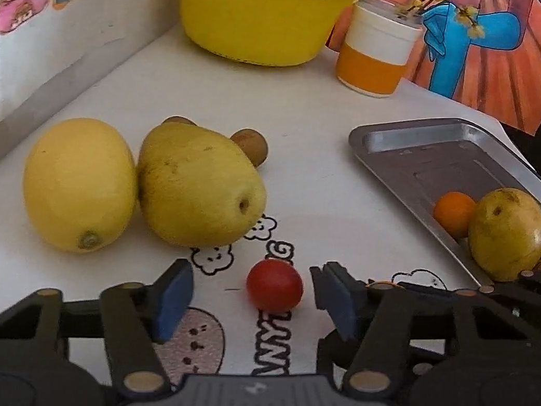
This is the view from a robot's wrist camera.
Input: What depth does the camera see the tomato at? [mm]
Output: 153 millimeters
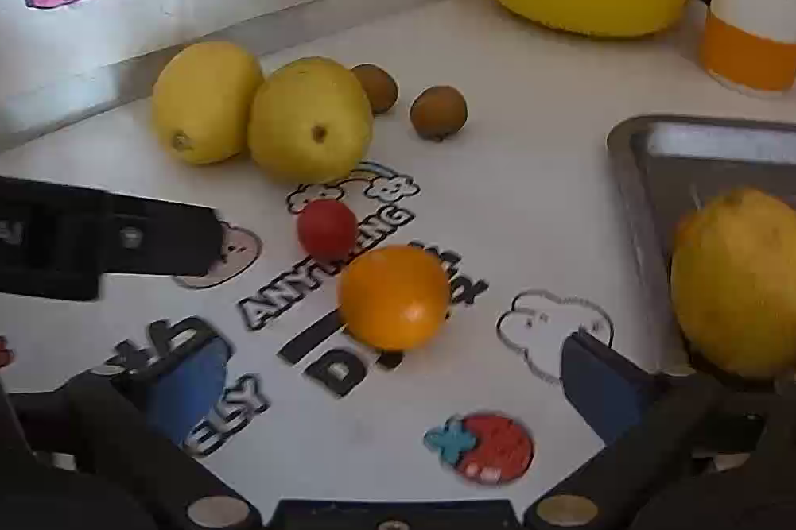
Input: What depth does the camera see the yellow fruit at? [mm]
Output: 145 millimeters
